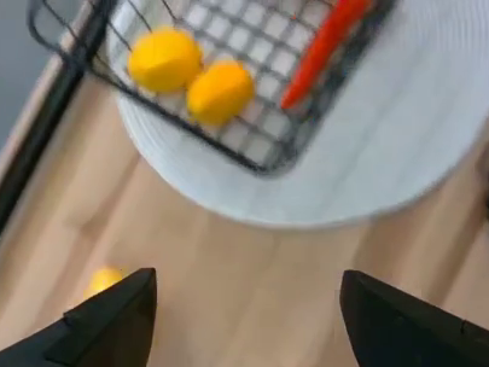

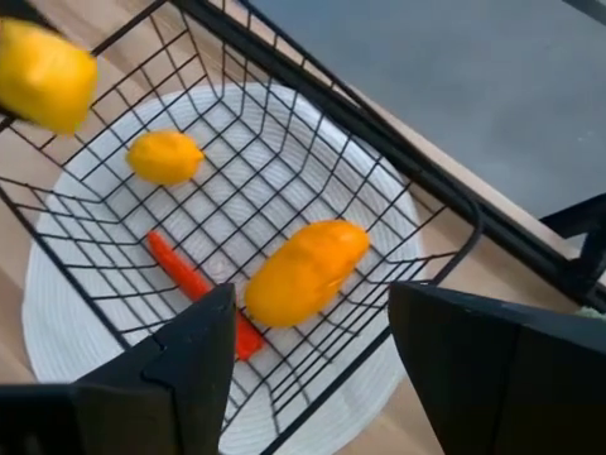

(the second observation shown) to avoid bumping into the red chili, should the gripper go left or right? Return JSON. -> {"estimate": "right"}
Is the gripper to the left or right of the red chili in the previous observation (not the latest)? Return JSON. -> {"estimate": "left"}
